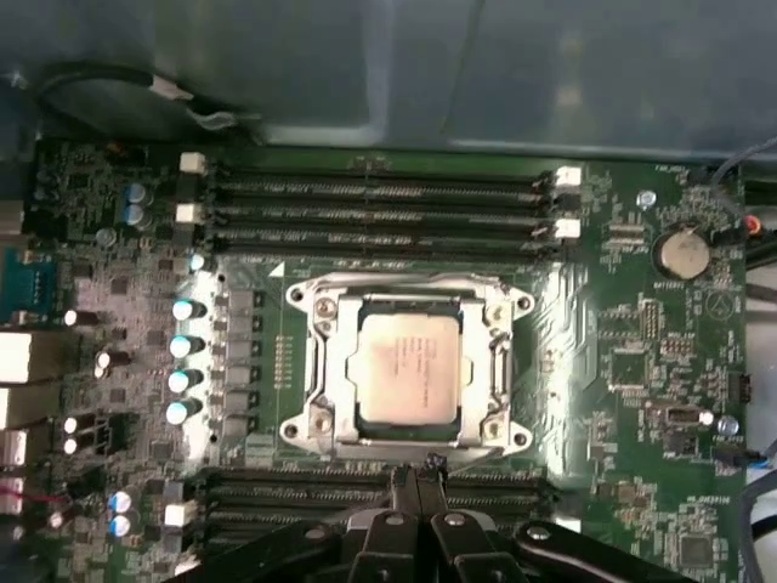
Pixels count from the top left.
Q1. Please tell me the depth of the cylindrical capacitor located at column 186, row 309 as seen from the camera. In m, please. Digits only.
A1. 0.193

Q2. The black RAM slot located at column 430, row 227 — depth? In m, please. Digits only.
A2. 0.202

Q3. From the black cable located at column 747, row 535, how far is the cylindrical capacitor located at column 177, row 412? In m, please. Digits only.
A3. 0.234

